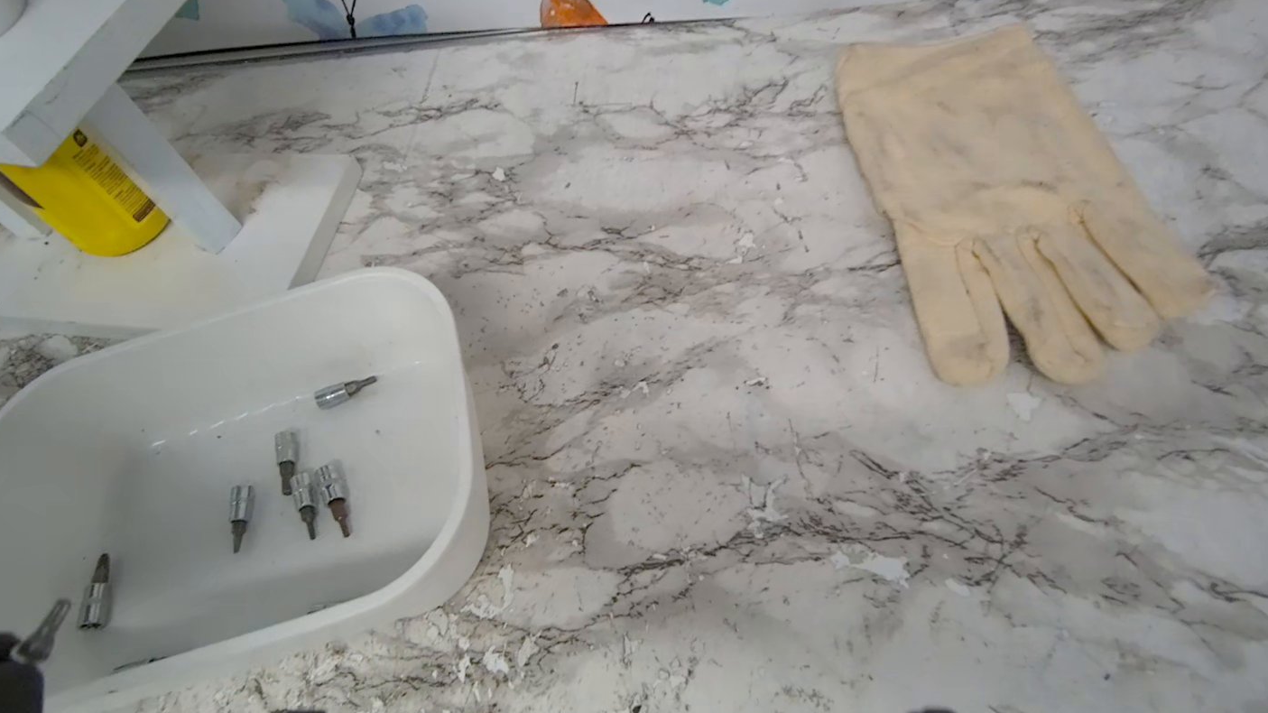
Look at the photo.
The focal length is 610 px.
Measured horizontally, which is nearer the right border of the photo: the glove or the white riser? -> the glove
When the glove and the white riser are slid together sideways, which edge of the glove makes contact, right or left? -> left
